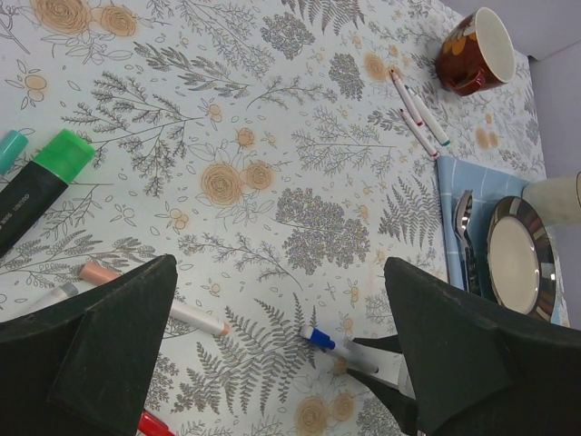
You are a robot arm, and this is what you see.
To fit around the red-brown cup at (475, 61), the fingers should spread 12 centimeters.
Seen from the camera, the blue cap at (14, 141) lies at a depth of 24 centimeters.
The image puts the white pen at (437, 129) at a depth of 52 centimeters.
